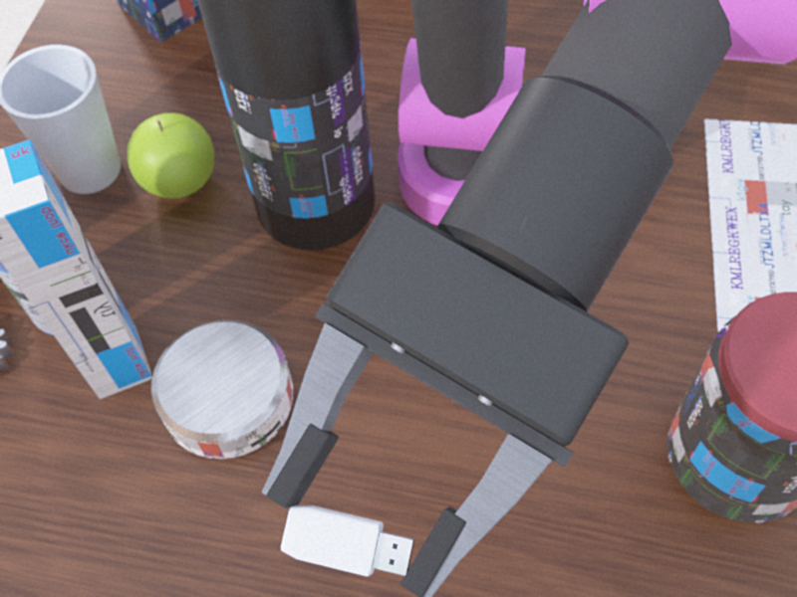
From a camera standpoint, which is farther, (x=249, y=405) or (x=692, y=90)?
(x=249, y=405)

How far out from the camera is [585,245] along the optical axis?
312mm

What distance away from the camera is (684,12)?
31.8 cm

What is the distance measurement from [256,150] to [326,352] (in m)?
0.297

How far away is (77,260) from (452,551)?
11.38 inches

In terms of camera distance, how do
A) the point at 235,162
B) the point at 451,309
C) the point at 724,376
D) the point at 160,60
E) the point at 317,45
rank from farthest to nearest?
the point at 160,60 → the point at 235,162 → the point at 317,45 → the point at 724,376 → the point at 451,309

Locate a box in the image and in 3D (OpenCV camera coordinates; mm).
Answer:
(65,275), at (-179, -13, 516)

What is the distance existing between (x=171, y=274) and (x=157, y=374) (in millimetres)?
103

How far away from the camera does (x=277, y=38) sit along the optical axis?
0.510m

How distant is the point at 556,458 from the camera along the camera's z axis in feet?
1.037

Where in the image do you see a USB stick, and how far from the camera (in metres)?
(345, 541), 0.325 metres

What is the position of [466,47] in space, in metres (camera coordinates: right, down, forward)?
(0.037, -0.136, 0.520)

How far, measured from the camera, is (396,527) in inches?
22.76

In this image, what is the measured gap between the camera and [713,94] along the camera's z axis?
0.746m

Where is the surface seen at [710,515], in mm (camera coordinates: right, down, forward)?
(187, 130, 575)

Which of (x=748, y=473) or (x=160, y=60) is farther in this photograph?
(x=160, y=60)

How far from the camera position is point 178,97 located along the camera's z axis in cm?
76.4

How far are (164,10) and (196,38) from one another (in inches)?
1.36

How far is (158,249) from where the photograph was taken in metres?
0.689
